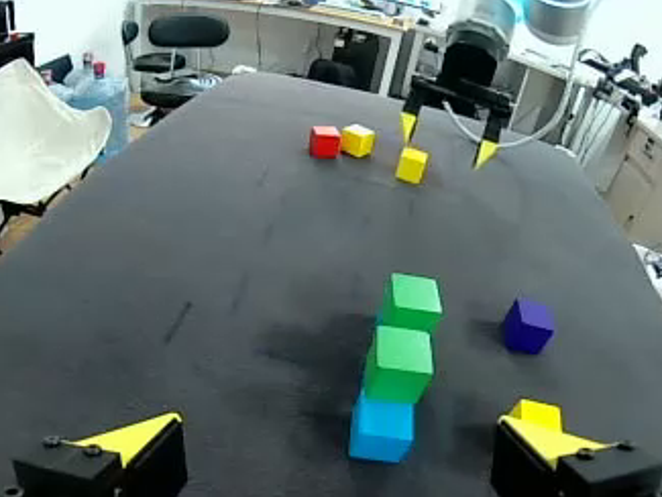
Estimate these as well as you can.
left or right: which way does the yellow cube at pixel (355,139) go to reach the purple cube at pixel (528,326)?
Right
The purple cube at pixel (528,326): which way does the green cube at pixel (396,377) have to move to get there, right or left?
Right
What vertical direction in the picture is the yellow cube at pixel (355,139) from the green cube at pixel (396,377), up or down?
Up
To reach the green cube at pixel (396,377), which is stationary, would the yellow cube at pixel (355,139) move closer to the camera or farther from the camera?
Closer
